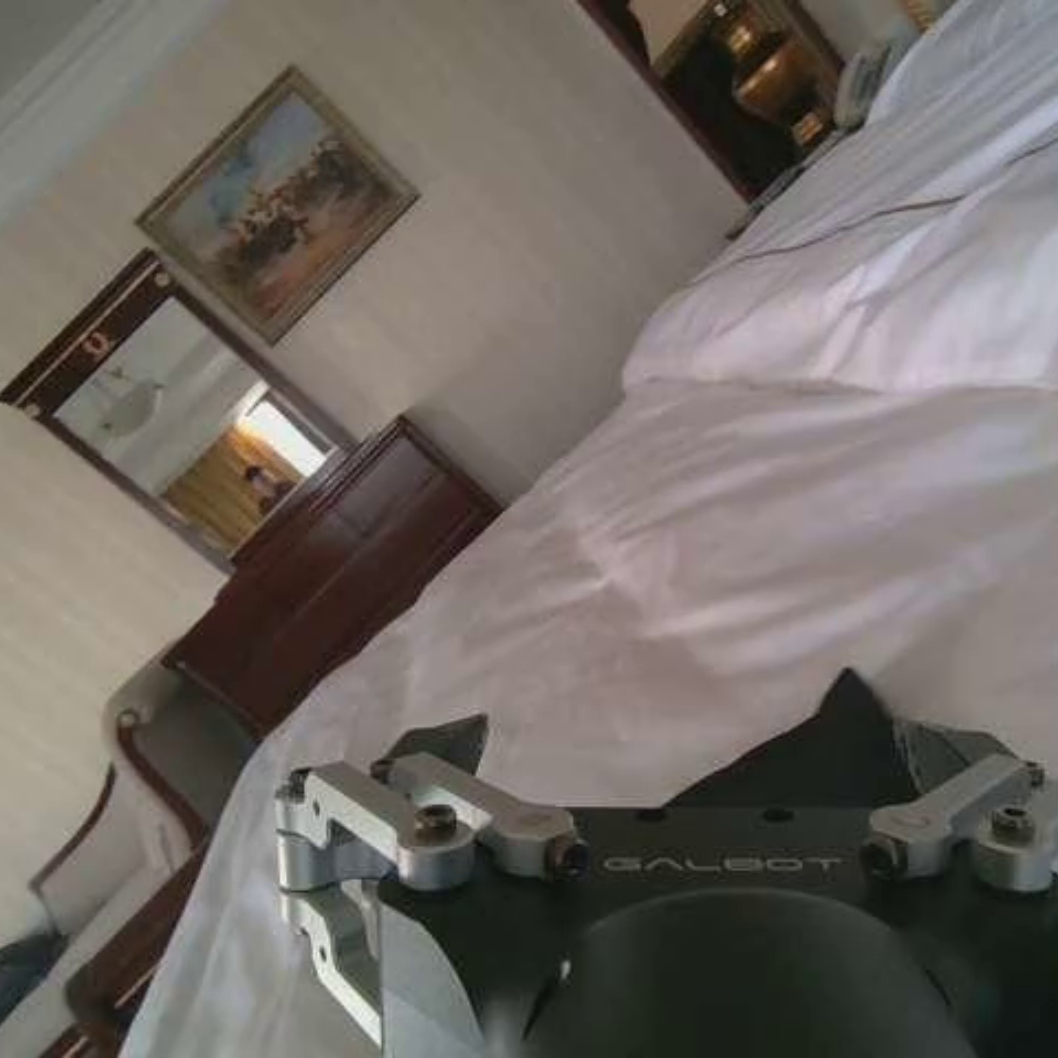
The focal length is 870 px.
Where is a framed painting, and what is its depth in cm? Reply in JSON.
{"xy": [281, 203], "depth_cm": 318.2}
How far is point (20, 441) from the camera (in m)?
3.12
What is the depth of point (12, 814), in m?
3.31
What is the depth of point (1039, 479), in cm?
45.0
